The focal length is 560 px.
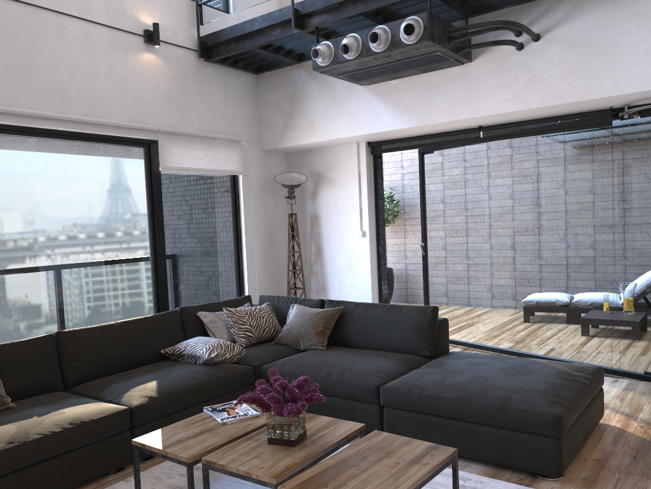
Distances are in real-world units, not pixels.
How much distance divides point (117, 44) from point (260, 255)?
7.54ft

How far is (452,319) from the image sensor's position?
5.82m

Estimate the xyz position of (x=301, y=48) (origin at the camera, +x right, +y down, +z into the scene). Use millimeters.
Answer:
(-218, -1820, 5024)

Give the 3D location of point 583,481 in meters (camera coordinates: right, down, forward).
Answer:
(1.24, 1.10, 2.72)

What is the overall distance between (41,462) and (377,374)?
73.0 inches

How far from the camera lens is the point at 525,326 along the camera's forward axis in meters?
5.12

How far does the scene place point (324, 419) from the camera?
2708 mm

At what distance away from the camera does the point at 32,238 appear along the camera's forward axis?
3.94 m

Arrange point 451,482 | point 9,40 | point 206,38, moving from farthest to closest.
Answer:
point 206,38 → point 9,40 → point 451,482

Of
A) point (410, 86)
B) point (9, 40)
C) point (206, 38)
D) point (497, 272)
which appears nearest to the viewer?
point (9, 40)

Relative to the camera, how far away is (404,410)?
3.19m

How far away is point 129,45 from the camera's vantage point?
447 cm

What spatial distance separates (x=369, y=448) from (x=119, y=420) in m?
1.45

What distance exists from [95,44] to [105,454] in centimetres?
297

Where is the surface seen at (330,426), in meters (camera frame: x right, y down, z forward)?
(0.03, 0.80, 2.61)

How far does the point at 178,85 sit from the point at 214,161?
0.73 m

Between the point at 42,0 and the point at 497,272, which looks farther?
the point at 497,272

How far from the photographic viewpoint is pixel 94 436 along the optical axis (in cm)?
289

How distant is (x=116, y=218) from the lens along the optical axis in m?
4.47

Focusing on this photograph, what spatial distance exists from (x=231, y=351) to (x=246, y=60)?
279 centimetres

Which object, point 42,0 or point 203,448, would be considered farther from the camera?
point 42,0

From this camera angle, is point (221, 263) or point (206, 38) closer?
point (206, 38)

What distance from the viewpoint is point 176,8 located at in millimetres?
4838
